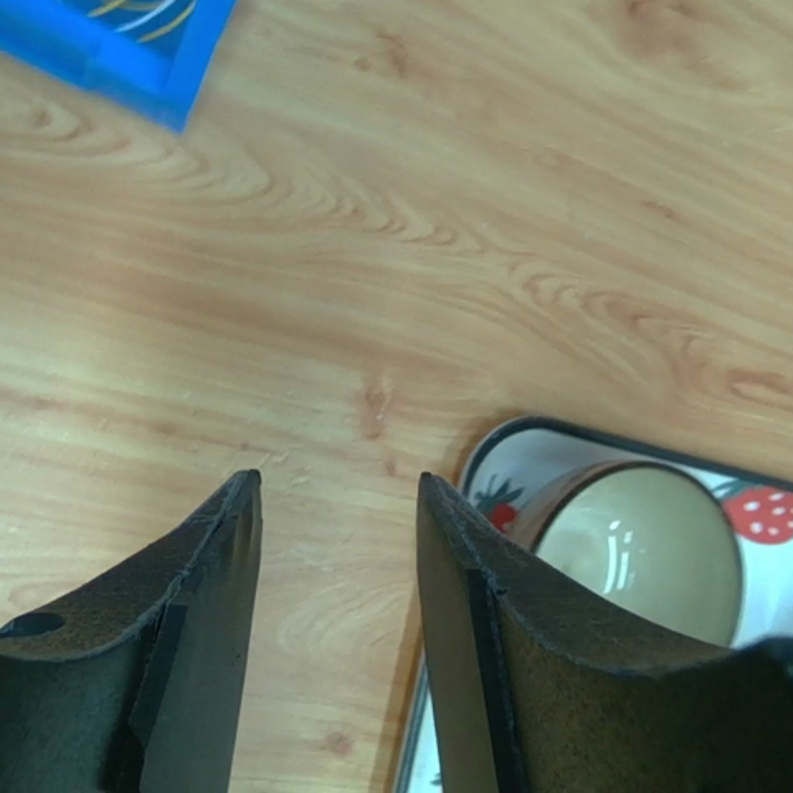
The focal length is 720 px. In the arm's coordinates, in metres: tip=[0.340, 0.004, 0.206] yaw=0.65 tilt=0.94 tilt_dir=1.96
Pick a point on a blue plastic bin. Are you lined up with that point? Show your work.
Blue plastic bin: pixel (129, 48)
Where the gripper would land if lowered straight down: (200, 449)
Error right in the image ≈ -0.038 m
Error up in the image ≈ 0.155 m
Image right, in the arm's axes = (cos(yaw), sin(yaw)) = (cos(0.65), sin(0.65)) = (0.796, 0.605)
Image up, in the arm's axes = (-sin(yaw), cos(yaw)) = (-0.605, 0.796)
Move = error right · image right + error up · image up = -0.038 · (0.796, 0.605) + 0.155 · (-0.605, 0.796) = (-0.124, 0.100) m
New position = tip + move = (0.340, 0.004) + (-0.124, 0.100) = (0.216, 0.104) m
Distance to move = √((-0.124)² + 0.100²) = 0.159 m
Lined up (within 0.02 m)? 0.159 ≥ 0.02, so no
